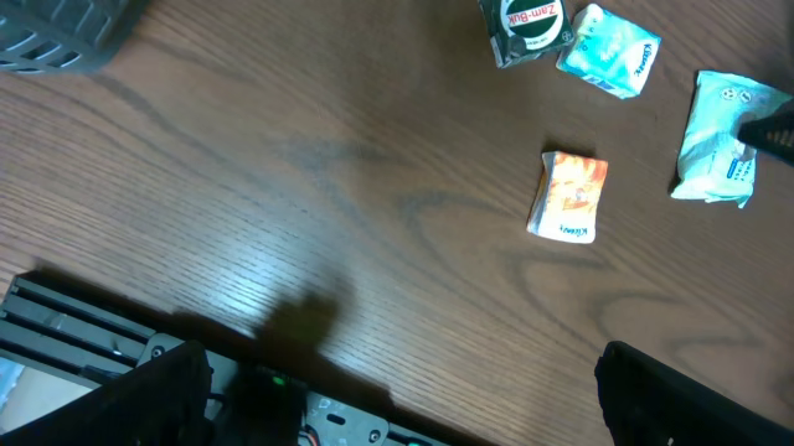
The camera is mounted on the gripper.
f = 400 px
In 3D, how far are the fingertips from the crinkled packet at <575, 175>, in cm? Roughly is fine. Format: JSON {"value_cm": 29}
